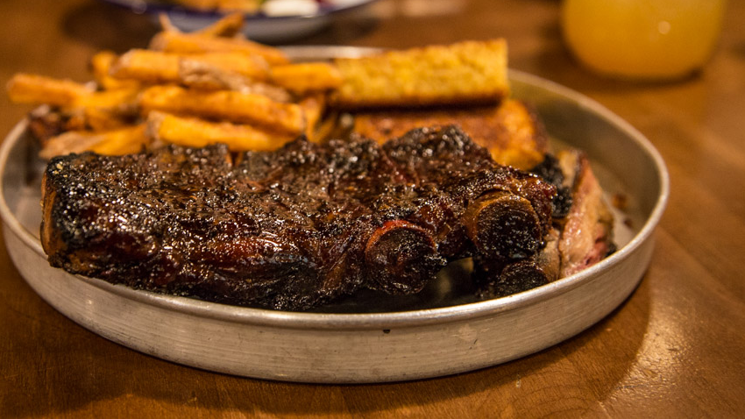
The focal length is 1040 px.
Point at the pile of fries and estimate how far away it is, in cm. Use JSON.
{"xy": [180, 95], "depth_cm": 42.7}
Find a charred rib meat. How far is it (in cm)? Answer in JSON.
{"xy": [290, 218], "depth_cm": 35.6}
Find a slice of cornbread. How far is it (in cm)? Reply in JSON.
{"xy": [426, 76], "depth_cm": 46.2}
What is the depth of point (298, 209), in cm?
36.1
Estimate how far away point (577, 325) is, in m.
0.369
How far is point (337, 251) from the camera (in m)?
0.349
